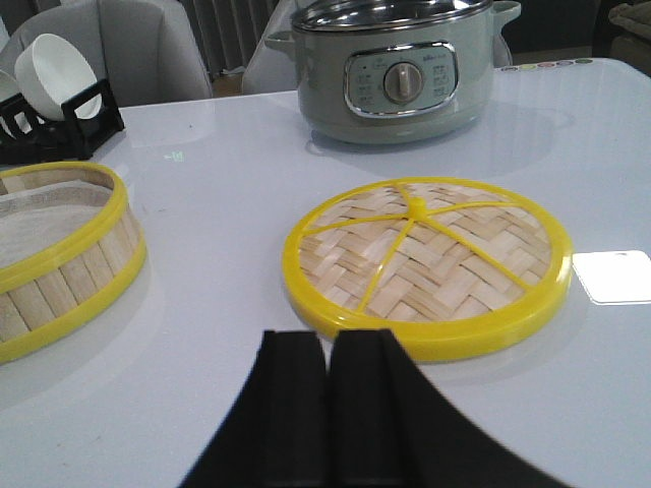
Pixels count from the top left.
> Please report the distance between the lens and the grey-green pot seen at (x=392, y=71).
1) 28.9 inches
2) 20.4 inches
2) 20.4 inches
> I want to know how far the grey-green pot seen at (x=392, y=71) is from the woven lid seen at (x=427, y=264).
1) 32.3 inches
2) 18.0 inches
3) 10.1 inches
3) 10.1 inches
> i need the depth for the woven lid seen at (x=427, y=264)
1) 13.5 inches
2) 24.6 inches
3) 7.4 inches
1) 13.5 inches
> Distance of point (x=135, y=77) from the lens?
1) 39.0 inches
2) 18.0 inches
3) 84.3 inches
1) 39.0 inches
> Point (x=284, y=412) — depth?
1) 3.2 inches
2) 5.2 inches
1) 3.2 inches
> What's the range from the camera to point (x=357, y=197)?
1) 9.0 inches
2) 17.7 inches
2) 17.7 inches
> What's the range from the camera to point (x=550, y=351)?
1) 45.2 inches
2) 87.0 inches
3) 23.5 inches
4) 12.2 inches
4) 12.2 inches
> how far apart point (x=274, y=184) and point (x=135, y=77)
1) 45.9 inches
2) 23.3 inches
2) 23.3 inches
